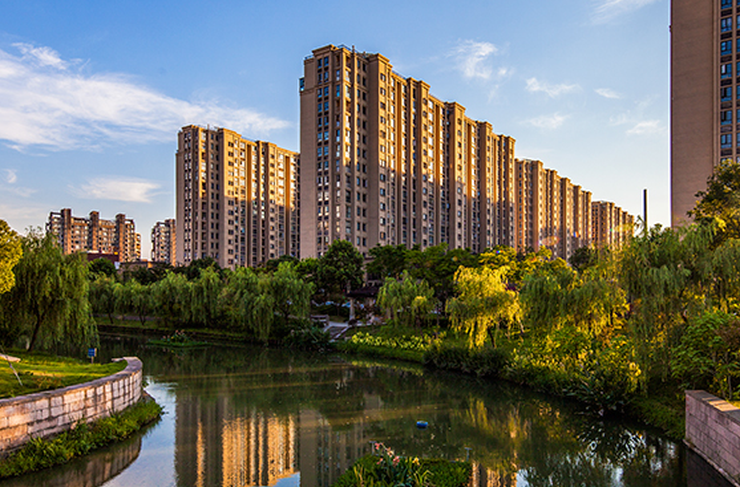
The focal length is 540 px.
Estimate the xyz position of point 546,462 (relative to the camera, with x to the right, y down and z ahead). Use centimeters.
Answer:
(481, 593, 1453)

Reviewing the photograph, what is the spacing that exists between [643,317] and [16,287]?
2389 centimetres

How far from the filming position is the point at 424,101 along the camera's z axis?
74461mm

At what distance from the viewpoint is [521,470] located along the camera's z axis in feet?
45.6

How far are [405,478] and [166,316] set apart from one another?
38393 mm

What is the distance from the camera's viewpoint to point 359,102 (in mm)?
66248

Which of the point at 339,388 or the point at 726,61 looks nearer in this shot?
the point at 339,388

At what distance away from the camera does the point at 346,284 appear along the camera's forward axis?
178 feet

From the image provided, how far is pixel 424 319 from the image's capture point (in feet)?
125

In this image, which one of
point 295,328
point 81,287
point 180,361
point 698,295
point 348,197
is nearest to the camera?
point 698,295

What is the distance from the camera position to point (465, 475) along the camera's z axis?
502 inches

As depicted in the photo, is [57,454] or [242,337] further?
[242,337]

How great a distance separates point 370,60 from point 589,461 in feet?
199

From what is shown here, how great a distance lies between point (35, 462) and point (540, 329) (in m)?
18.6

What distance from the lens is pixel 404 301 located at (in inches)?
1385

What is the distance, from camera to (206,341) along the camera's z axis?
41.7 meters

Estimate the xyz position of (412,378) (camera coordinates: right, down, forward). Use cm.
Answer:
(219, 674, 2711)

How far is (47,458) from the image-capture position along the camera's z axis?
544 inches

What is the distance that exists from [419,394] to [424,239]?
52.6m

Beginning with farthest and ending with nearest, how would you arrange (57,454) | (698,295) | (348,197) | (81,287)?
(348,197) → (81,287) → (698,295) → (57,454)

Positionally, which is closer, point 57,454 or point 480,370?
point 57,454

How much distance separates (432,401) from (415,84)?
193 ft

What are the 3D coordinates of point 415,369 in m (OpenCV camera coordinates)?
(2.54, 6.88, 29.68)
